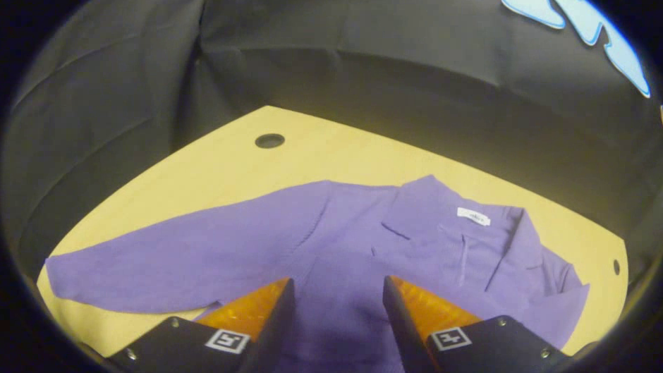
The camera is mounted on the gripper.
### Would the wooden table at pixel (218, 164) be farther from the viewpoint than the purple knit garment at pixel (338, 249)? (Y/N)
Y.

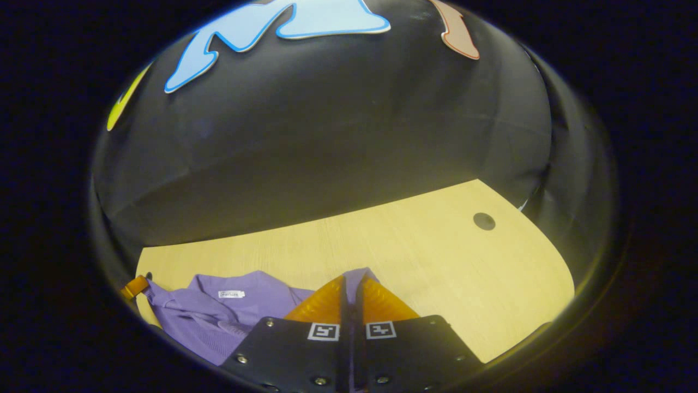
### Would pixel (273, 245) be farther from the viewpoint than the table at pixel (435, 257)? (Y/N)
Y.

